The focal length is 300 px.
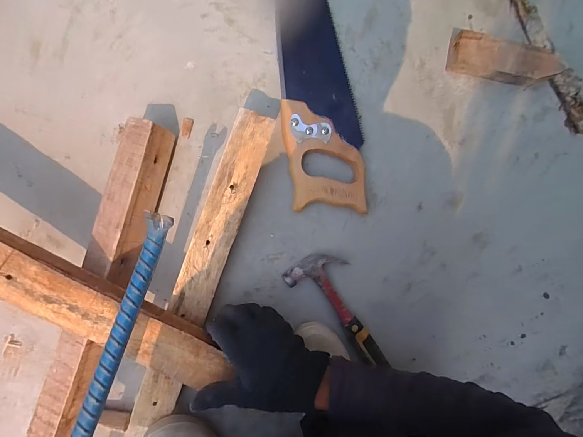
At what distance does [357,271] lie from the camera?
0.510 metres

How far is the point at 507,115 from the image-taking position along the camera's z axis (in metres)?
0.548

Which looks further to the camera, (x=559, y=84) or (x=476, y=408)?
(x=559, y=84)

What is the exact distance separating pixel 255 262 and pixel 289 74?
30.0 cm

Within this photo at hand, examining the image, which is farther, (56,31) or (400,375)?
(56,31)

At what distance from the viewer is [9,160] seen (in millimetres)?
429

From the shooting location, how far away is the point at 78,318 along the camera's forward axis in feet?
1.156

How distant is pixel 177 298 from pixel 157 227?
0.482 ft

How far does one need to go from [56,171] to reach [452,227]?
63.3cm

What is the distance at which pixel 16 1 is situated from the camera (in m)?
0.423

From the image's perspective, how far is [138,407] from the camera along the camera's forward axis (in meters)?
0.426

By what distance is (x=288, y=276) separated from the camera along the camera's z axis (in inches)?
18.48

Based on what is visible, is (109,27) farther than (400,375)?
Yes

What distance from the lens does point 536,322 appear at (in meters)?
0.565

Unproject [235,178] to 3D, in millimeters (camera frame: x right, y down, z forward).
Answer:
(-75, -53, 404)

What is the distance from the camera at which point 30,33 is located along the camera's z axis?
1.399 ft

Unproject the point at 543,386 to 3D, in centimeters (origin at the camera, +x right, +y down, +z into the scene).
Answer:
(47.6, 31.6, 57.2)

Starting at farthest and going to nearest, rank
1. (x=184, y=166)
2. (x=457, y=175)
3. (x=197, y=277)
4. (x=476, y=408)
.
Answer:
(x=457, y=175) > (x=184, y=166) > (x=197, y=277) > (x=476, y=408)

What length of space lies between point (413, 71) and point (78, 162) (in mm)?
552

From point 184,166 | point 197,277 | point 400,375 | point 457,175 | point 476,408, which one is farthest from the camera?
point 457,175

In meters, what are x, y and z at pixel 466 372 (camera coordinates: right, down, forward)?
(0.312, 0.275, 0.542)

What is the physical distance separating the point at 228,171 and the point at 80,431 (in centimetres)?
30.3

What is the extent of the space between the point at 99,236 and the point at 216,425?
342 mm
